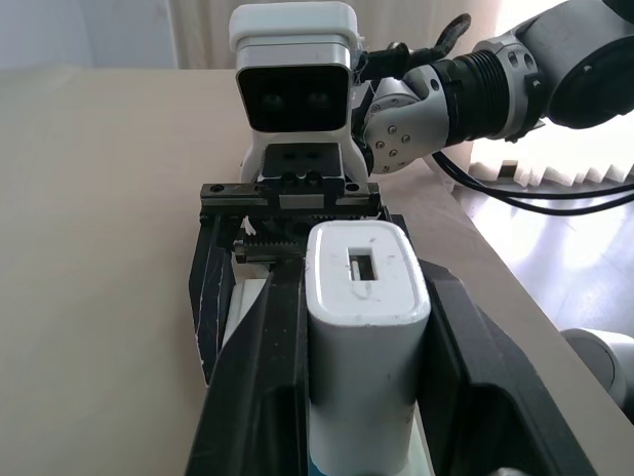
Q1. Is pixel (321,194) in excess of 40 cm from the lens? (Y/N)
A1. N

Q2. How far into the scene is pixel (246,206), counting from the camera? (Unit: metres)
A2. Roughly 0.171 m from the viewpoint.

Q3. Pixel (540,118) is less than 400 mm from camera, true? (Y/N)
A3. Y

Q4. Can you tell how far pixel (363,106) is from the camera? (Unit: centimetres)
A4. That's 25.1 cm.

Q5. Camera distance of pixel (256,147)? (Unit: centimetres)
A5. It's 18.6 cm away.

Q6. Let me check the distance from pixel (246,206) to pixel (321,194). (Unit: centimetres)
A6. Just about 3.2 cm.

